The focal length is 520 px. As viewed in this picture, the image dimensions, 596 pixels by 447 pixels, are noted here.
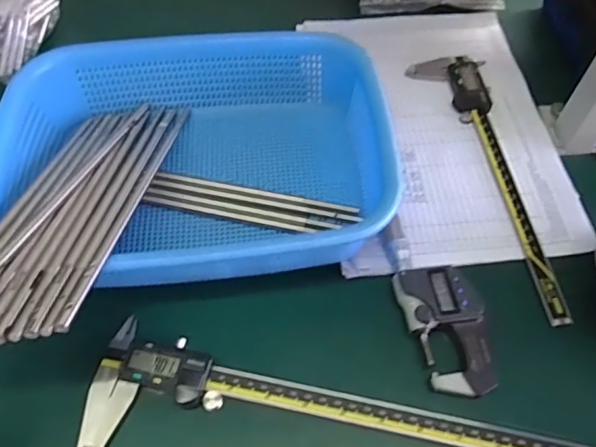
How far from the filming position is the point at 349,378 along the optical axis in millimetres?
368

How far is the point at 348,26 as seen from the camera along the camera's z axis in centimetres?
54.0

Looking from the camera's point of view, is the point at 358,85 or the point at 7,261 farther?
the point at 358,85

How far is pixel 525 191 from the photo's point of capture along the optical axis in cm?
43.6

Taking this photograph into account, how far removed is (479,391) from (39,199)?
12.95 inches

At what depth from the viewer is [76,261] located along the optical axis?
32.5 cm

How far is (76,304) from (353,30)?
15.40 inches

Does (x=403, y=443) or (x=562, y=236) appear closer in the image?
(x=403, y=443)

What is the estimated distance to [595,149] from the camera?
453mm

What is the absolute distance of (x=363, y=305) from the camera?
39.2 cm

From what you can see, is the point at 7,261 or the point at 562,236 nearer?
the point at 7,261

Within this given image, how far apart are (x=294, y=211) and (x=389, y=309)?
0.107 meters

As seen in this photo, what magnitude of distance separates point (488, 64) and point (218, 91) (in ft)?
0.890

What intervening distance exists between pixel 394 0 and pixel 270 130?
8.38 inches

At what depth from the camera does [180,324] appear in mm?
385

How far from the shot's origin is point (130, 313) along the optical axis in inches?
15.33

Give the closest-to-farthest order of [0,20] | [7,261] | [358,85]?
[7,261] → [358,85] → [0,20]

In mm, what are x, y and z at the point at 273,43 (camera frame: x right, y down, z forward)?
(-21, -161, 460)

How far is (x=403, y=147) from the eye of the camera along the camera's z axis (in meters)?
0.466

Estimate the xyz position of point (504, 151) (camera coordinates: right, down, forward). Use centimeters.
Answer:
(18.5, -6.4, 45.4)

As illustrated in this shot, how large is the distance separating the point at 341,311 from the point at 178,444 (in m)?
0.142

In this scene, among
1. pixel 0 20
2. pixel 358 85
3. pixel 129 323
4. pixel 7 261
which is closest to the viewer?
pixel 7 261

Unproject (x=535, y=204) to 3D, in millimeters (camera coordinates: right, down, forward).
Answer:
(201, -16, 430)
